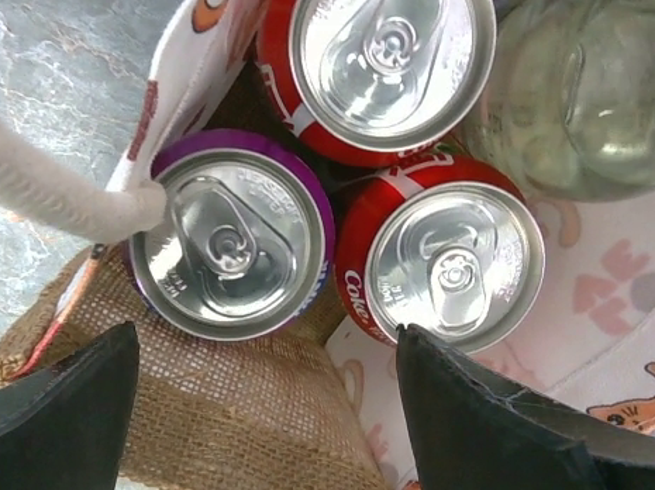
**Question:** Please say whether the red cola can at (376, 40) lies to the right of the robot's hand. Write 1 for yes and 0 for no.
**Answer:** 1

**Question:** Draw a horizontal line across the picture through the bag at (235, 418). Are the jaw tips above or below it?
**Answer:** above

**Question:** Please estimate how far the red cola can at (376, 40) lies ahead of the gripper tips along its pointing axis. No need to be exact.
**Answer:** 0.05 metres

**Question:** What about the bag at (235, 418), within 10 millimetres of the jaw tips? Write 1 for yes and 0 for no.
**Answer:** 0

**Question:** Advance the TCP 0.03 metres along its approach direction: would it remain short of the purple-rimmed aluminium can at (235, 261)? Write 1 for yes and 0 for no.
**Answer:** 0

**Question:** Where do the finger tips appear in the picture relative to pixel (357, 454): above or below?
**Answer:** above

